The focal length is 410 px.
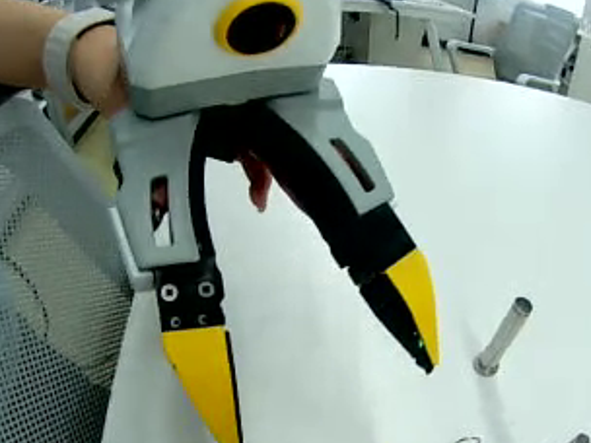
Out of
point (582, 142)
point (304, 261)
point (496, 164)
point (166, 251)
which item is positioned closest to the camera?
point (166, 251)

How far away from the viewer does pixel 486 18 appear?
12.855 ft

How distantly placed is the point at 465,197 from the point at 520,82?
152.5 centimetres

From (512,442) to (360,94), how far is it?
51.5 cm

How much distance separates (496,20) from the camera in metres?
3.908

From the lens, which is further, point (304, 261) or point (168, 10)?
point (304, 261)

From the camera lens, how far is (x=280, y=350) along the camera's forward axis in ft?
0.779

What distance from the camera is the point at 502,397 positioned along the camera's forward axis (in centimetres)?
21.0

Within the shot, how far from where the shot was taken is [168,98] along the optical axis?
0.449 feet

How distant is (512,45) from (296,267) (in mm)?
2427

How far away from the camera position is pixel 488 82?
2.361 feet

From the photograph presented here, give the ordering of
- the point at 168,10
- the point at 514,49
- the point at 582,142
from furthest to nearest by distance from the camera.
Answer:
the point at 514,49 > the point at 582,142 > the point at 168,10

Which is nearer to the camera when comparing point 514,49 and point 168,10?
point 168,10

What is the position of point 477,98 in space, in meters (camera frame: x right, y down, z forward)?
(0.305, -0.221, 0.631)

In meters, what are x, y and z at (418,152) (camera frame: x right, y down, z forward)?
(0.138, -0.081, 0.448)

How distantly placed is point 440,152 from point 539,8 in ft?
8.140

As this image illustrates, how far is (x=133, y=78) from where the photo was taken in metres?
0.126

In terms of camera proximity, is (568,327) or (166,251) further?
(568,327)

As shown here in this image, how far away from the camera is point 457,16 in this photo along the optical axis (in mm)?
1914

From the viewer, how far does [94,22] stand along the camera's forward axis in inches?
7.19

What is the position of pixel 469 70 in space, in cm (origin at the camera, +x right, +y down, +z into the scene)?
(96.6, -88.6, 207.0)

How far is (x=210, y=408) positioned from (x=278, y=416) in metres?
0.083

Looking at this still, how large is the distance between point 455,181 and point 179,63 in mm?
342
